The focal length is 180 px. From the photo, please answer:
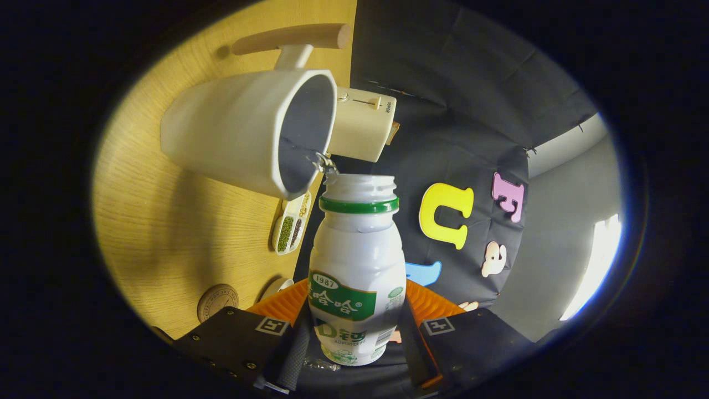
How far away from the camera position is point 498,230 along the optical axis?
2.930 feet

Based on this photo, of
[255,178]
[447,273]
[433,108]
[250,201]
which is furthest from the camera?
[433,108]

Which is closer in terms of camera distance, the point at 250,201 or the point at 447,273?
the point at 250,201

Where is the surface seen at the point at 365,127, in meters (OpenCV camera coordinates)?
(0.017, -0.241, 0.436)

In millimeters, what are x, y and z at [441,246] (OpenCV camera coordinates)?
(408, 226, 810)

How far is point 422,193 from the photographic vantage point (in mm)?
838

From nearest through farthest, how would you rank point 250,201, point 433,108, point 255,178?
point 255,178 → point 250,201 → point 433,108

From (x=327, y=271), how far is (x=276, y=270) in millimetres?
438

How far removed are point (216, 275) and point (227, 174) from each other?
0.200m

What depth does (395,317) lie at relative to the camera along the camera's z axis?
0.310 feet

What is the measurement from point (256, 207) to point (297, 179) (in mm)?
189

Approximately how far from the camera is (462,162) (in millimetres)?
917

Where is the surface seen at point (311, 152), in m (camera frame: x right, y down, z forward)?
(-0.038, -0.050, 0.136)

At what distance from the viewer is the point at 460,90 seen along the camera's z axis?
794 mm

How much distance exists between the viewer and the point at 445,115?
0.956 metres

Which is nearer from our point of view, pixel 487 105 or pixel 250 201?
pixel 250 201

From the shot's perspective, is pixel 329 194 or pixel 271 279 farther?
pixel 271 279

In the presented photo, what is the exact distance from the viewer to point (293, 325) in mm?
71

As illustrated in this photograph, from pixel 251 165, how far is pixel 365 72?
1183 millimetres

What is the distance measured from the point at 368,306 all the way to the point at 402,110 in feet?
3.656

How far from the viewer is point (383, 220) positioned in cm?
8.5

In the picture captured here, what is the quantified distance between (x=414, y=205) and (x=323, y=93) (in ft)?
2.555

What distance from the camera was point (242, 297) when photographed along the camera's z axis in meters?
0.246
